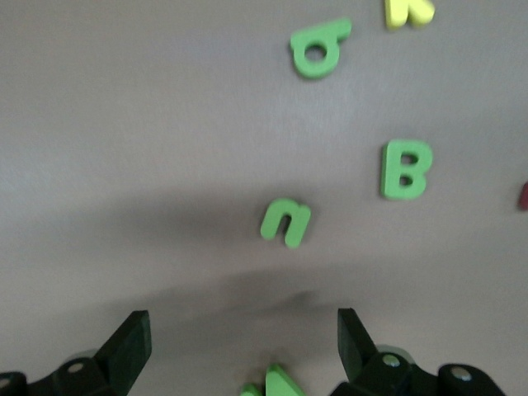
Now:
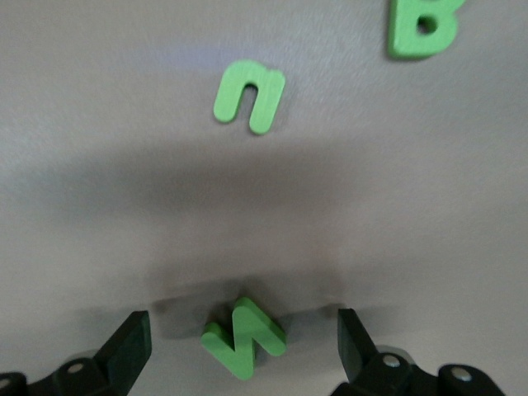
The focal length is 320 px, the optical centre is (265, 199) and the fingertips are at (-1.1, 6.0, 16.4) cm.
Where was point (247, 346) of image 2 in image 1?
out of view
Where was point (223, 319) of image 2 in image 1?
[259, 383]
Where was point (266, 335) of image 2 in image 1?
out of view
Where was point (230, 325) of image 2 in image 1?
[264, 388]
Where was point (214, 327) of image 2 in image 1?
[251, 388]
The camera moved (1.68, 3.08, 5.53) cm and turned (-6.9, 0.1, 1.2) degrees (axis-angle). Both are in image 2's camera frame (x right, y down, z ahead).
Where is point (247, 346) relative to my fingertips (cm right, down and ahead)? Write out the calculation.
In image 1: out of view, so can't triangulate
Depth by eye ≈ 14.6 cm
Right of the camera = (x - centre x) · depth / focal length = (247 - 265) · 14.6 / 320 = -0.8 cm
Down from the camera = (y - centre y) · depth / focal length = (346 - 199) · 14.6 / 320 = 6.7 cm
From the fingertips = (right, down, depth) - fingertips = (-0.8, 6.7, 14.6) - (-1.1, 6.0, 16.4) = (0.3, 0.7, -1.8) cm
Between the fingers? yes
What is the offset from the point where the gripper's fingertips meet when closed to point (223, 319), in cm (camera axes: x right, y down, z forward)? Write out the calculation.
In image 1: (259, 383)
Lens distortion: small
With the camera's turn undone = (259, 383) rotated by (6.9, -0.1, -1.2) degrees = (262, 335)
Parallax in x = 262 - 223 = 39 px
Pixels from centre = 262 - 265 = -3 px
Depth = (focal length · move right - pixels from centre · move ahead) / parallax = (320 · 1.68 - (-3) · 5.53) / 39 = (537.6 - (-16.59)) / 39 = 554.19 / 39 = 14.2 cm
Right of the camera = (x - centre x) · depth / focal length = (223 - 265) · 14.2 / 320 = -1.9 cm
Down from the camera = (y - centre y) · depth / focal length = (319 - 199) · 14.2 / 320 = 5.3 cm
From the fingertips = (right, down, depth) - fingertips = (-1.9, 5.3, 14.2) - (-1.1, 6.0, 16.4) = (-0.8, -0.7, -2.2) cm
Between the fingers? yes
